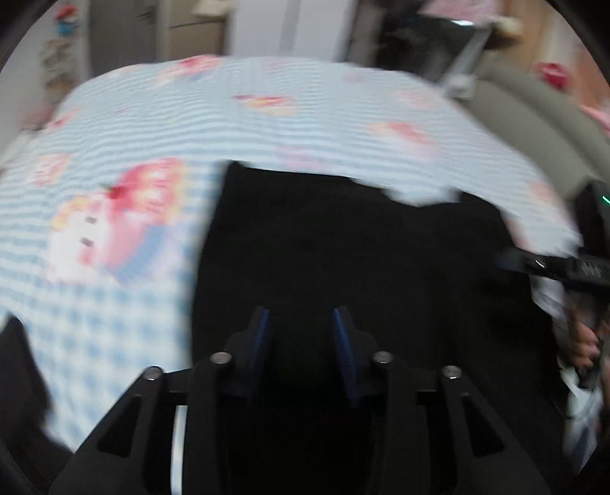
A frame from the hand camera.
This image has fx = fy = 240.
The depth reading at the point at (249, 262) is 8 inches.
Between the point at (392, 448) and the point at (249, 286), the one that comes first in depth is the point at (392, 448).
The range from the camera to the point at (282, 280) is 7 inches.
